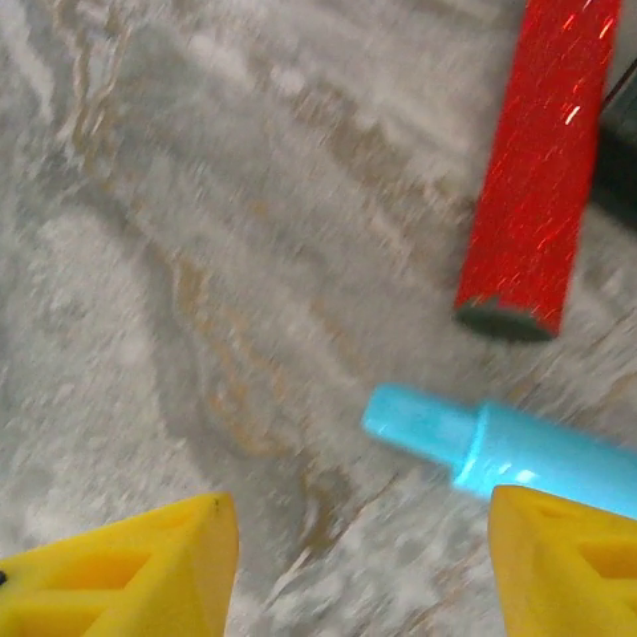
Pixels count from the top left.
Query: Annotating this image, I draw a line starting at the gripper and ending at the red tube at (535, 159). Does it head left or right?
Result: right
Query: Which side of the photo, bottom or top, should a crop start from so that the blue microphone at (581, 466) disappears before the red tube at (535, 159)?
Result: bottom
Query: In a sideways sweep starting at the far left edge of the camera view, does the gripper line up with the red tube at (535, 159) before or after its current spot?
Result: after
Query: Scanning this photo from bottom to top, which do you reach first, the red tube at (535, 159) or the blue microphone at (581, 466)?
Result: the blue microphone
